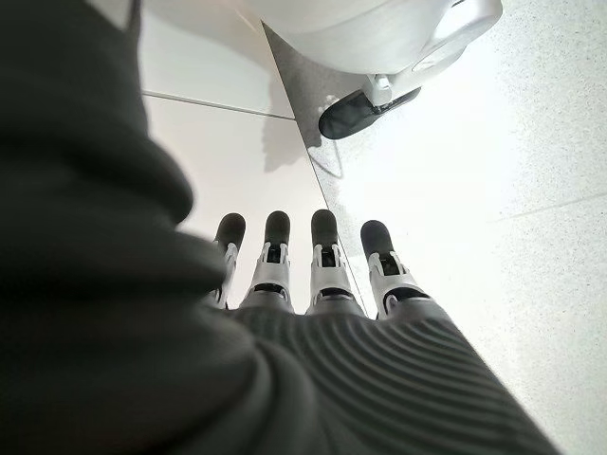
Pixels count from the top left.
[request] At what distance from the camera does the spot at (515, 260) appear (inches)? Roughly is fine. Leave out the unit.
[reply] 20
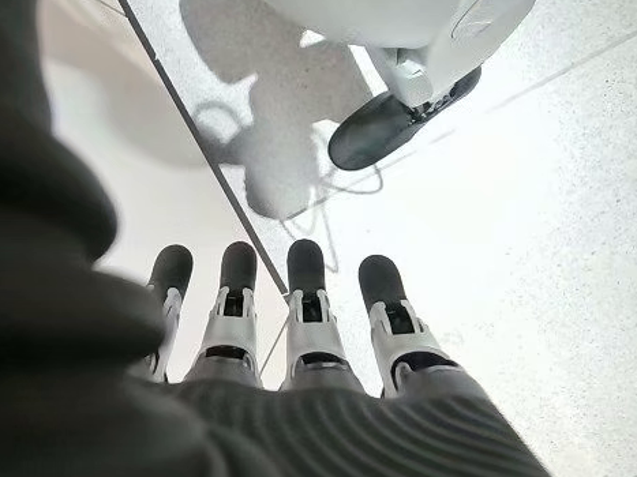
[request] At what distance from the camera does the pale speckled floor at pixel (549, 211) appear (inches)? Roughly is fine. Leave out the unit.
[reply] 21
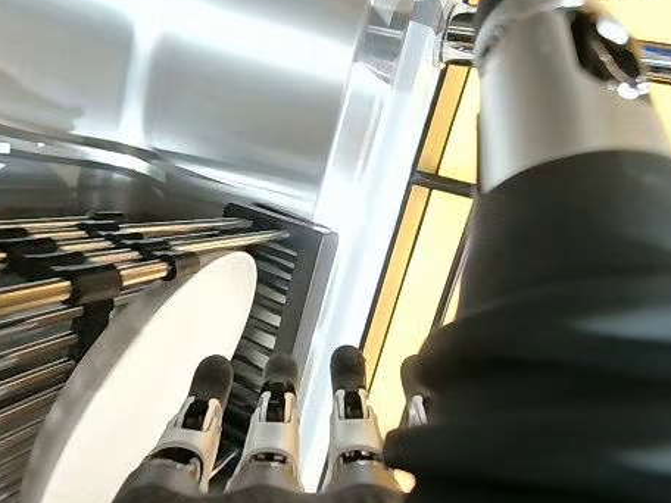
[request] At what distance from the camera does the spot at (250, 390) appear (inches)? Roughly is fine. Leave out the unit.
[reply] 13
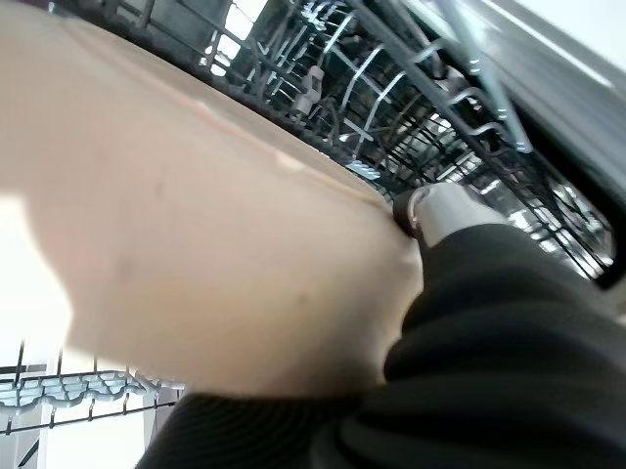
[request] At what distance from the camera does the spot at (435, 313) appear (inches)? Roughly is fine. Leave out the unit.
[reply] 2
